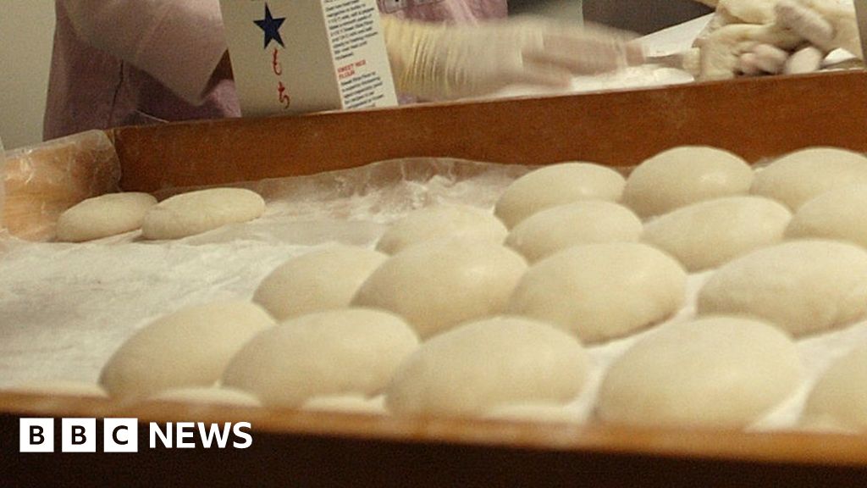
Can you tell how far the latex glove @ (499, 55) is from the camera?
A) 0.34 metres
B) 0.87 metres
C) 0.55 metres
D) 1.38 metres
=> D) 1.38 metres
